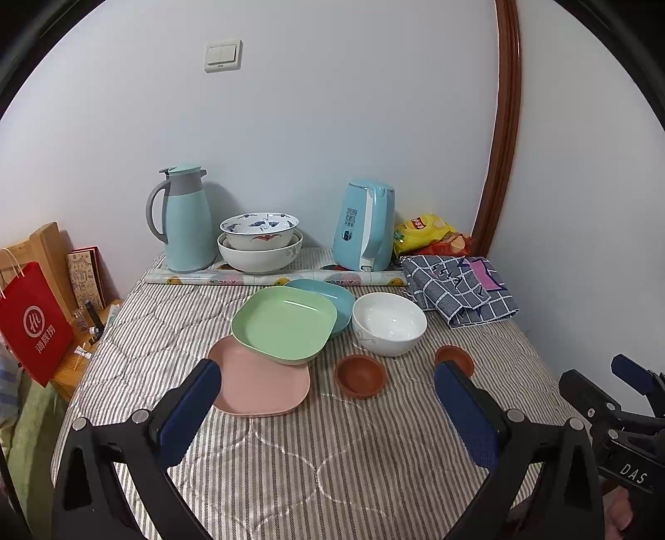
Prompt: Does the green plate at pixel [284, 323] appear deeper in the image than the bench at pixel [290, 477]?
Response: Yes.

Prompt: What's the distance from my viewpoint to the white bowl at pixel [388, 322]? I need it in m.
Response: 0.441

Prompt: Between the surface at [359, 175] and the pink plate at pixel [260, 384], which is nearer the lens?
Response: pink plate at pixel [260, 384]

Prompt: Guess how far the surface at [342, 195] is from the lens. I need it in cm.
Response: 64.6

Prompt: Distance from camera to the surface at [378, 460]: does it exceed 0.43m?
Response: No.

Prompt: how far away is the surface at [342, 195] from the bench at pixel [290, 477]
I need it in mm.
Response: 626

